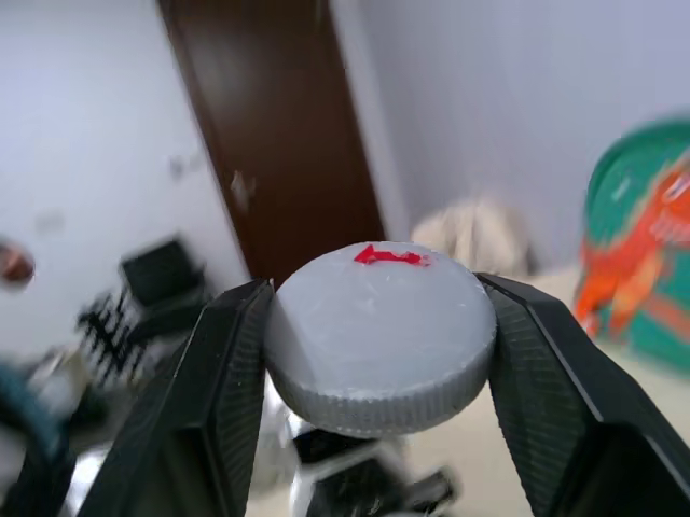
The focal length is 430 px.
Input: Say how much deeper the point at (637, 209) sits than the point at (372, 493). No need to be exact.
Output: 0.29 meters
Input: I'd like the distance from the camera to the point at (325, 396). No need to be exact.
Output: 0.08 meters
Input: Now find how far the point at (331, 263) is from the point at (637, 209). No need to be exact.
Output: 0.52 meters
